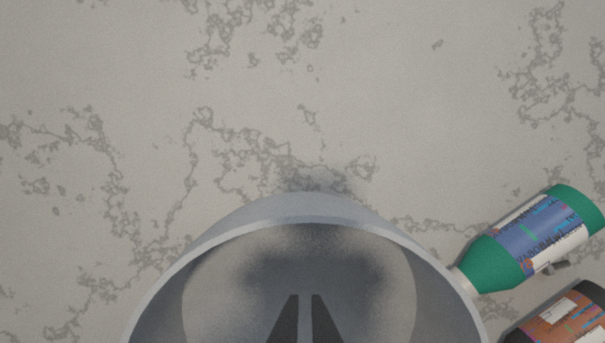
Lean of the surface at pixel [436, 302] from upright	6 degrees
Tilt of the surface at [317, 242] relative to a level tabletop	0 degrees
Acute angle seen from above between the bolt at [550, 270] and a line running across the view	16 degrees
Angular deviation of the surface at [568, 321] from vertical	27 degrees
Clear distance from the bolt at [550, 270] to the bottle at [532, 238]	2.2 cm
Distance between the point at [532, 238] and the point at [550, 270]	6.8 cm
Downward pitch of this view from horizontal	81 degrees
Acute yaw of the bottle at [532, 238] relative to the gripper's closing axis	36 degrees
